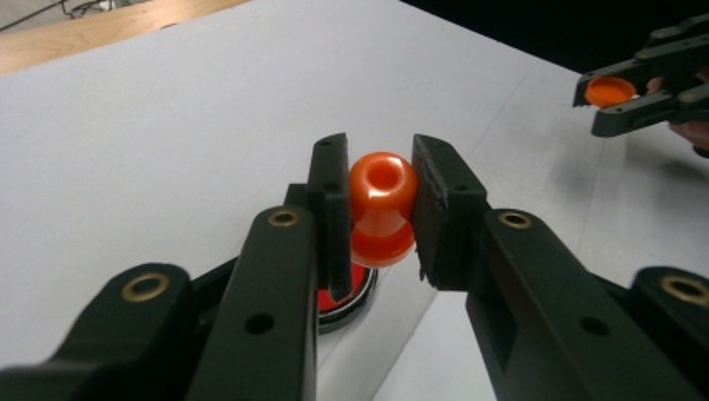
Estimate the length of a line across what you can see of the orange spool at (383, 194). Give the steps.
True size ≈ 3.4 cm
Endpoints: (383, 152), (383, 266)
Apparent size = 266 − 152 = 114 px
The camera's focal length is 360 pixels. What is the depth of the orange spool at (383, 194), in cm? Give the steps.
Depth = focal length × true size / apparent size = 360 × 3.4 / 114 = 10.7 cm
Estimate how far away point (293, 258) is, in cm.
6.4
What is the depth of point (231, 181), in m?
0.223
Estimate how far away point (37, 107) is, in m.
0.237
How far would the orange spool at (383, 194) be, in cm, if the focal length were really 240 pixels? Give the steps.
Depth = focal length × true size / apparent size = 240 × 3.4 / 114 = 7.2 cm
